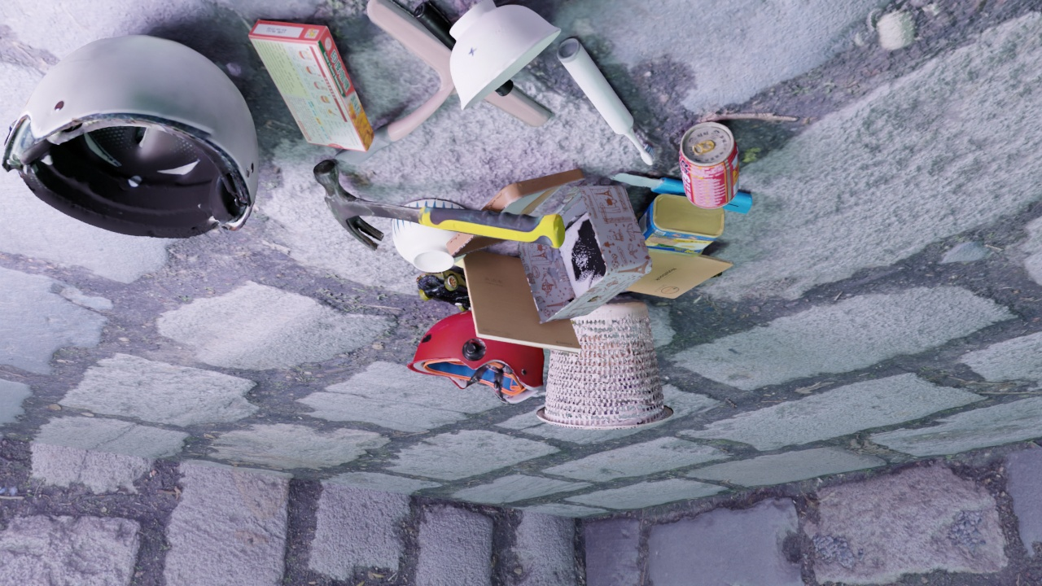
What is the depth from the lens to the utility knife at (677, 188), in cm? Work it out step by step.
Edges: (611, 178), (752, 204)
True span parallel to the image plane ≈ 18.8 cm
Span in pixels = sqrt((752 - 611)^2 + (204 - 178)^2) = 143 px
Focal length ≈ 750 px
Depth = focal length * true span / span in pixels = 750 * 18.8 / 143 = 98.6 cm
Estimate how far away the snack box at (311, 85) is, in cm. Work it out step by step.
Edges: (284, 21), (356, 151)
True span parallel to the image plane ≈ 15.4 cm
Span in pixels = sqrt((356 - 284)^2 + (151 - 21)^2) = 149 px
Depth = focal length * true span / span in pixels = 750 * 15.4 / 149 = 77.5 cm
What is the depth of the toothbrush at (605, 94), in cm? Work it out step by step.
Edges: (562, 41), (650, 164)
True span parallel to the image plane ≈ 16.8 cm
Span in pixels = sqrt((650 - 562)^2 + (164 - 41)^2) = 151 px
Depth = focal length * true span / span in pixels = 750 * 16.8 / 151 = 83.4 cm
